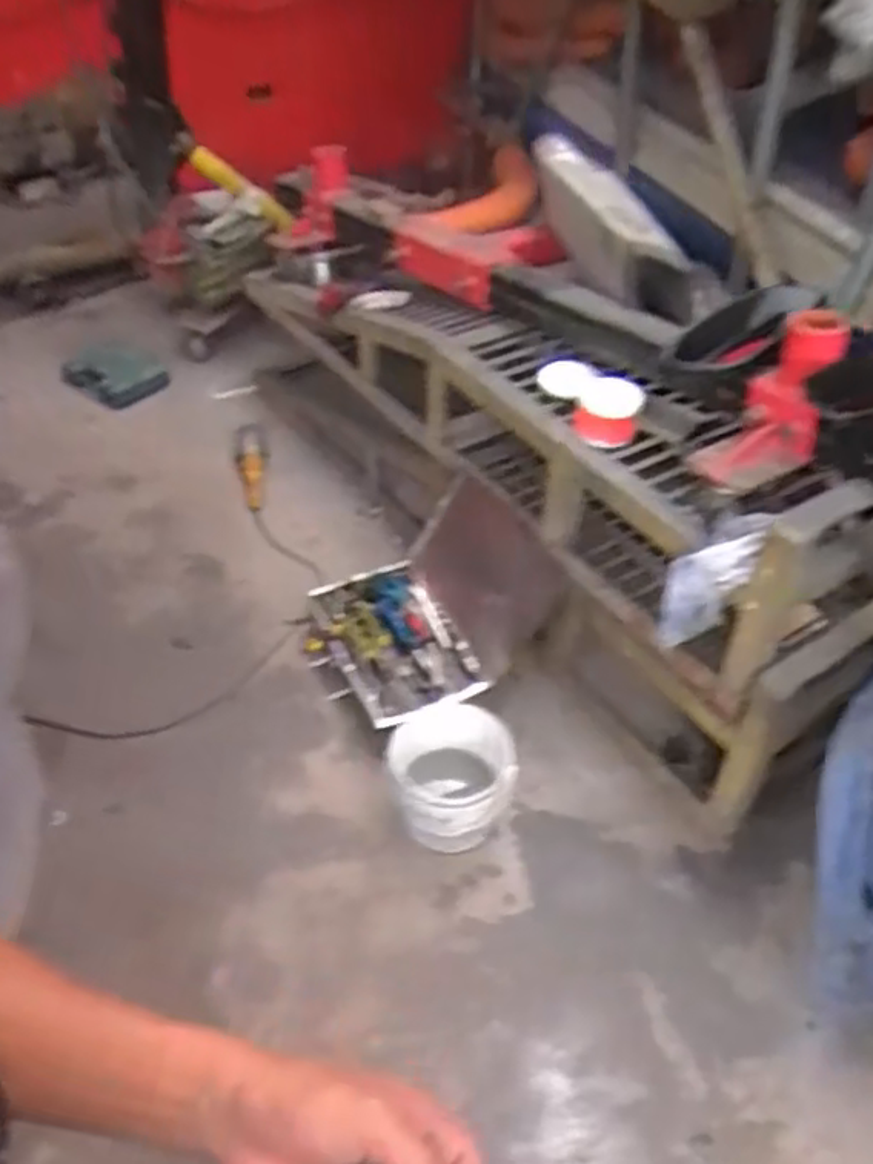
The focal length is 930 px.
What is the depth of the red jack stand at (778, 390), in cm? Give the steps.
Edges: (849, 320), (727, 491)
Physical size ≈ 31.3 cm
Size in pixels = √((849 - 727)² + (491 - 320)²) = 210 px
Depth = focal length · physical size / size in pixels = 930 · 31.3 / 210 = 138.6 cm
